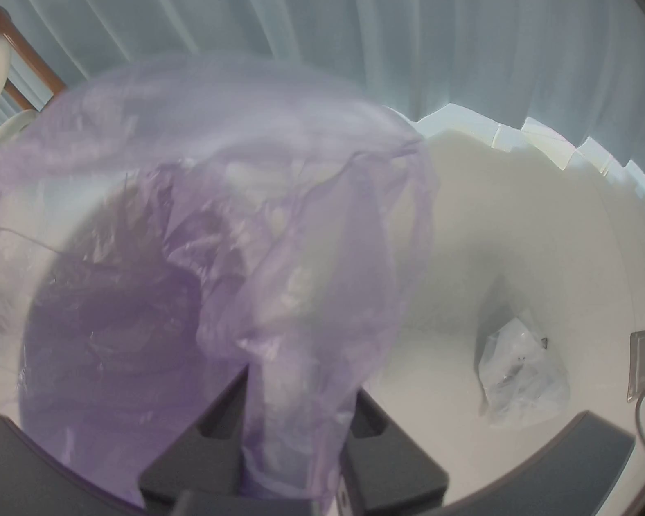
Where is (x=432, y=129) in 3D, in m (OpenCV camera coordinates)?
(0.229, -0.255, 0.366)

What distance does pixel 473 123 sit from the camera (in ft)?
1.14

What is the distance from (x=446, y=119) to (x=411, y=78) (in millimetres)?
120

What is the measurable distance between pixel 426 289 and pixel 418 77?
1.194 feet

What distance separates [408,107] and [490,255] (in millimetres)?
324

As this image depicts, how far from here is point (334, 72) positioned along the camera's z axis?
0.33 meters

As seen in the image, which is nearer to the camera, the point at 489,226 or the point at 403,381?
the point at 403,381

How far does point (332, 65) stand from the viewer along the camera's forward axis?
31.9 centimetres

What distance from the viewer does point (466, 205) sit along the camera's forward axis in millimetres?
296

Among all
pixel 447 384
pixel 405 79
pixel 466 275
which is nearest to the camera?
pixel 447 384

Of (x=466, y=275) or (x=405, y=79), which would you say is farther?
(x=405, y=79)

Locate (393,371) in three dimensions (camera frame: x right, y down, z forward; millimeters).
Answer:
(82, 128, 222)

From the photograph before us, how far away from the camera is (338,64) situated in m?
0.32

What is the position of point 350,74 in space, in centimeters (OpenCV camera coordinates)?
(6.8, -37.1, 34.9)

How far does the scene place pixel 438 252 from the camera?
27.8cm

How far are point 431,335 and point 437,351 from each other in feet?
0.06

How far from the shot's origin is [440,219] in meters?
0.30

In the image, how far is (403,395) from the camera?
20.7cm

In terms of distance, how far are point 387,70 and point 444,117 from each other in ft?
0.50

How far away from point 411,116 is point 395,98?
0.173 ft

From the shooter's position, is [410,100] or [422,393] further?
[410,100]

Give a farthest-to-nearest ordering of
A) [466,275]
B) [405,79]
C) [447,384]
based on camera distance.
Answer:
[405,79]
[466,275]
[447,384]

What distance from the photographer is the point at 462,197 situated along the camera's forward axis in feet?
1.00
